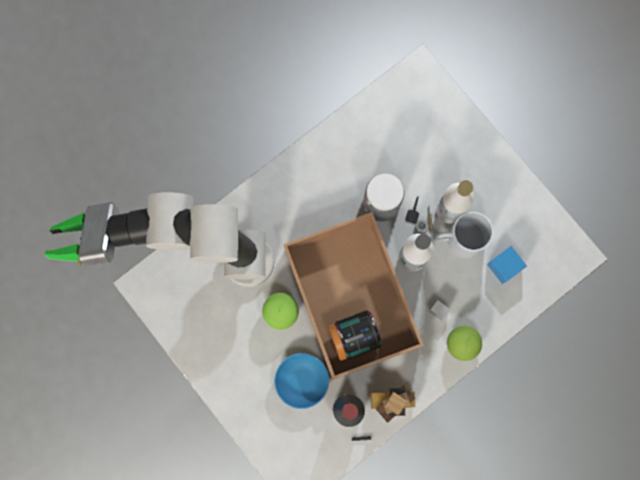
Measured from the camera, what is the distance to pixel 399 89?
2.073m

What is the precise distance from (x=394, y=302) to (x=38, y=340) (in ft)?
4.448

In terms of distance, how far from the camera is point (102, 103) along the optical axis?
2.977m

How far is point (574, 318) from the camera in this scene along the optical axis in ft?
9.384

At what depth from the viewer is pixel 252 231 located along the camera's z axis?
1876 millimetres

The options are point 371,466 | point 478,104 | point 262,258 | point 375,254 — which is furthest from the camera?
point 478,104

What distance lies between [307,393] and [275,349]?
0.116m

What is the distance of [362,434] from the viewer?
195.3 centimetres

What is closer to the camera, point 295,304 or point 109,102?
point 295,304

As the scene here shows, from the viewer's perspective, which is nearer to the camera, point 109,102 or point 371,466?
point 371,466

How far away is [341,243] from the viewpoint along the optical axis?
79.34 inches

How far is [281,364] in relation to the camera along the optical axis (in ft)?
6.381

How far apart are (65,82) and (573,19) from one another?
1.664 m

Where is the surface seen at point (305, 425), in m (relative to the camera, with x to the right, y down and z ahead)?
(-0.031, 0.393, 1.956)

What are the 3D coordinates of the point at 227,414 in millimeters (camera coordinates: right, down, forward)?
(-196, 370, 1961)

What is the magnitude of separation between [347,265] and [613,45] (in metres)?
1.502

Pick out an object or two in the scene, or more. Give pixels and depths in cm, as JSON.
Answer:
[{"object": "jar", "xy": [383, 197], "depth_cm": 190.3}, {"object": "bowl", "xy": [301, 381], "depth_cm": 196.7}]

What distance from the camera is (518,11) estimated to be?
3.020m
